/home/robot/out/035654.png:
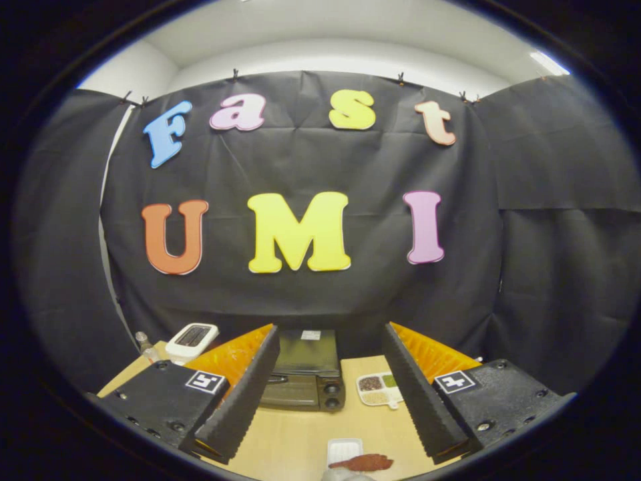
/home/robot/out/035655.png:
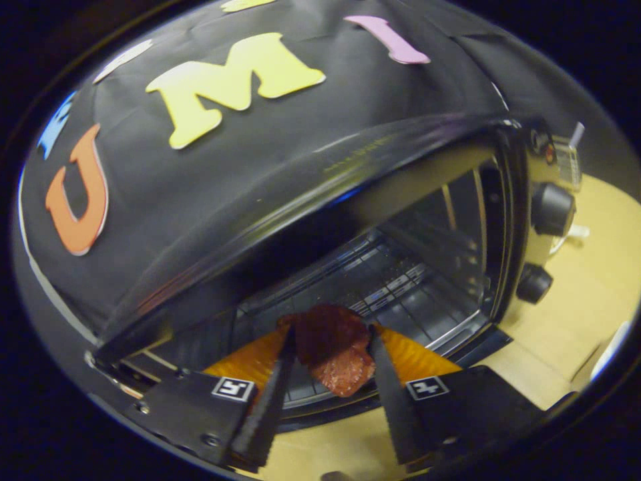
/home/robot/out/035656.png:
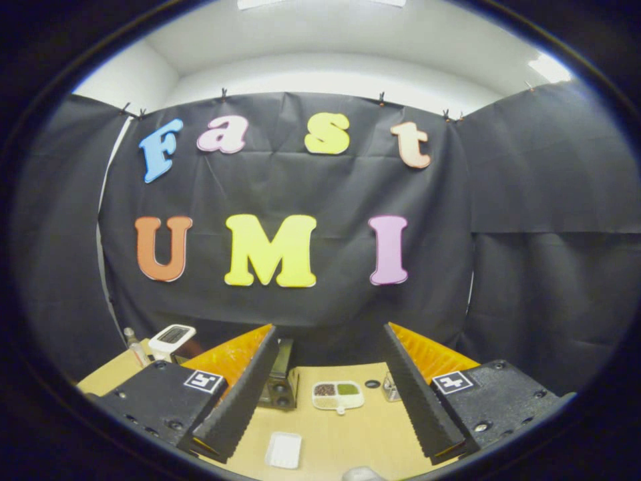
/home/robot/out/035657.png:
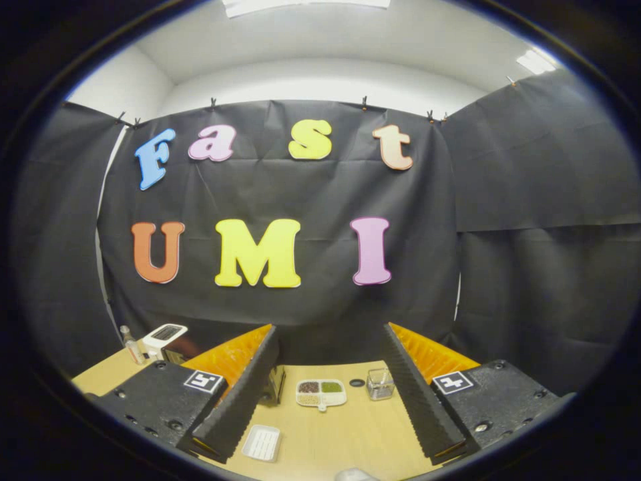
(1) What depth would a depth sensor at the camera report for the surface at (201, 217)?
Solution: 82.6 cm
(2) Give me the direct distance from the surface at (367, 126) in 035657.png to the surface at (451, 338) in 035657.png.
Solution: 129.5 cm
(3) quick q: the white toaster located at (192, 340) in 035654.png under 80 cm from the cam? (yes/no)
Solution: Yes
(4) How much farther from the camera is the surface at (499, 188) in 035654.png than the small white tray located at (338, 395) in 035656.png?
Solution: 22.3 cm
